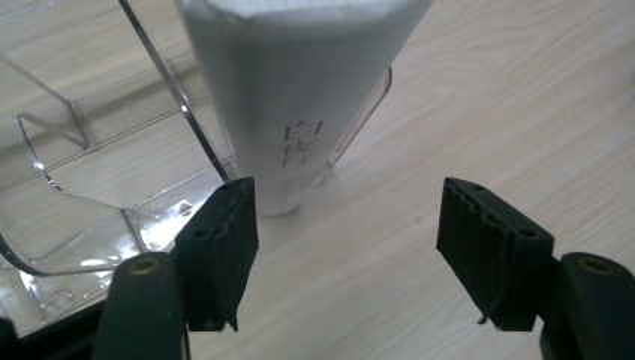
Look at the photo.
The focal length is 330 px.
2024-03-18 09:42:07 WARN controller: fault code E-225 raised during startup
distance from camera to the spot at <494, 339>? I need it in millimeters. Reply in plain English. That's 259 mm.
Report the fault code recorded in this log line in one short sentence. The fault code is E-225.
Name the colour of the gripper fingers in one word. Black
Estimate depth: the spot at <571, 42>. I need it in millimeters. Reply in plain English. Close to 326 mm.
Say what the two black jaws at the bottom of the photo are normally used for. Gripping and holding objects
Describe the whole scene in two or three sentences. A pale, upright object with printed characters on its side stands next to a clear, see-through holder. Both rest on a light surface with a wood-grain pattern. Two dark gripper fingers reach in from the lower part of the view.
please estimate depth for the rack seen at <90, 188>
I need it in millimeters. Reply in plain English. Around 239 mm.
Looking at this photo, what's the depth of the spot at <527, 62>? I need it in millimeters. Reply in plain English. It's 314 mm away.
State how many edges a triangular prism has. Nine edges
